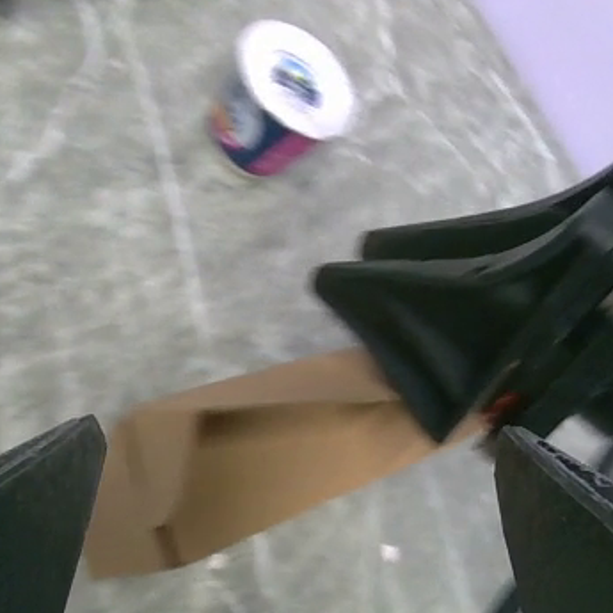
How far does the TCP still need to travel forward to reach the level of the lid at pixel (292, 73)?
27.6 cm
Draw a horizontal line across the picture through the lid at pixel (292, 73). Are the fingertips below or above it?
below
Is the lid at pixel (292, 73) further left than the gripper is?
yes
